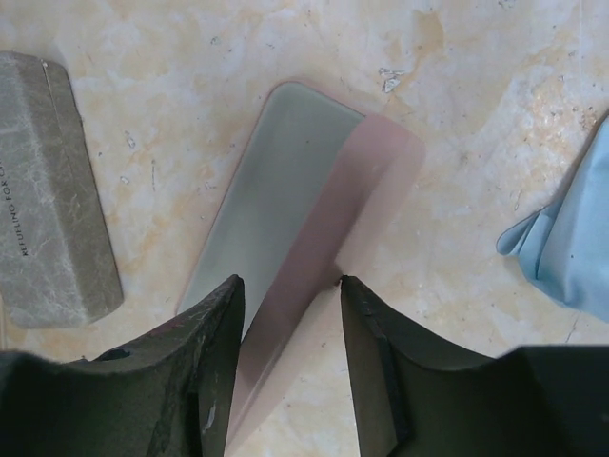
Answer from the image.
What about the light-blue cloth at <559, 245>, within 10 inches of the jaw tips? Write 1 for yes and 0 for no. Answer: 1
